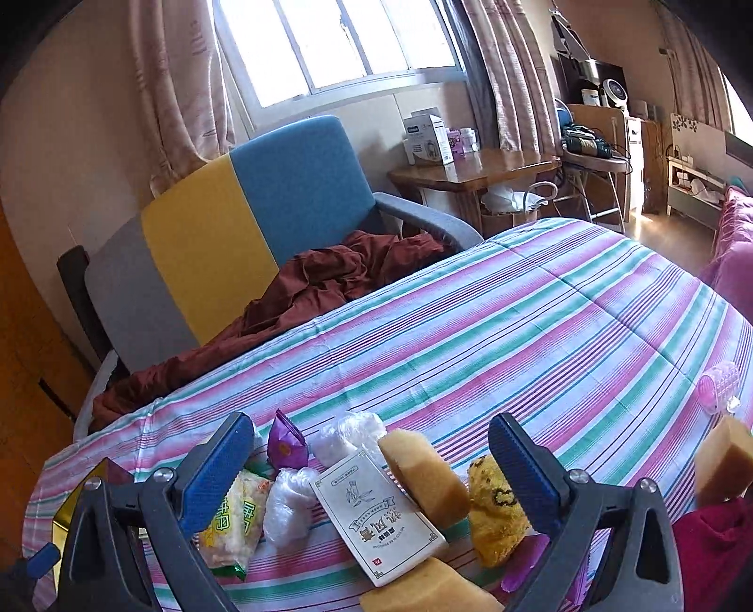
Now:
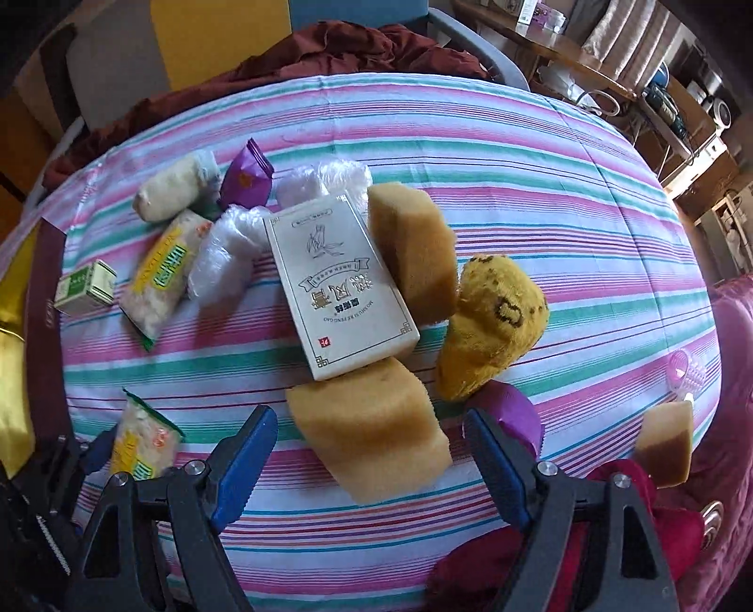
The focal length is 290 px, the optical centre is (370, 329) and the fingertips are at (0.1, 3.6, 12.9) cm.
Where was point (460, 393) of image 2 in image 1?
[498, 559]
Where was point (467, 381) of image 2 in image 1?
[498, 551]
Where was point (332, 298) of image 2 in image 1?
[374, 531]
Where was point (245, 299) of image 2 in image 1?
[310, 538]
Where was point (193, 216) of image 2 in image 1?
[251, 476]
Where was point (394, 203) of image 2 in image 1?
[396, 457]
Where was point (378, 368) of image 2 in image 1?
[421, 568]
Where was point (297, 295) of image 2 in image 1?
[349, 535]
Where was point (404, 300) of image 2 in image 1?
[427, 517]
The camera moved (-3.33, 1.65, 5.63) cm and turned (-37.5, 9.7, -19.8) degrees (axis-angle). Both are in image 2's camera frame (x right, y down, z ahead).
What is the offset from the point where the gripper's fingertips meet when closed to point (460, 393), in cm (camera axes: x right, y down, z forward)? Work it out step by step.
In image 1: (498, 559)
Lens distortion: significant, but it mostly cancels in the depth
Without the rotation = (498, 559) rotated by (37.5, -9.7, 19.8) degrees = (386, 346)
Parallax in x = 386 - 460 = -74 px
Pixels from centre = 386 - 370 = 16 px
Depth = (focal length * move right - pixels from centre * move ahead) / parallax = (290 * (-3.33) - 16 * 5.63) / (-74) = (-965.7 - 90.08) / (-74) = -1055.78 / (-74) = 14.3 cm
Right of the camera: about 4.7 cm
Down from the camera: about 3.3 cm
Offset = (right, down, depth) - fingertips = (4.7, 3.3, 14.3) - (0.1, 3.6, 12.9) = (4.6, -0.3, 1.4) cm
Between the fingers? maybe
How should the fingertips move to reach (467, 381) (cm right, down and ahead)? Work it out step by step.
In image 1: (498, 551)
Lens distortion: significant, but it mostly cancels in the depth
Without the rotation = (498, 551) rotated by (37.5, -9.7, 19.8) degrees = (388, 342)
Parallax in x = 388 - 467 = -79 px
Pixels from centre = 388 - 370 = 18 px
Depth = (focal length * move right - pixels from centre * move ahead) / parallax = (290 * (-3.33) - 18 * 5.63) / (-79) = (-965.7 - 101.34) / (-79) = -1067.04 / (-79) = 13.5 cm
Right of the camera: about 4.8 cm
Down from the camera: about 2.6 cm
Offset = (right, down, depth) - fingertips = (4.8, 2.6, 13.5) - (0.1, 3.6, 12.9) = (4.7, -1.0, 0.6) cm
Between the fingers? maybe
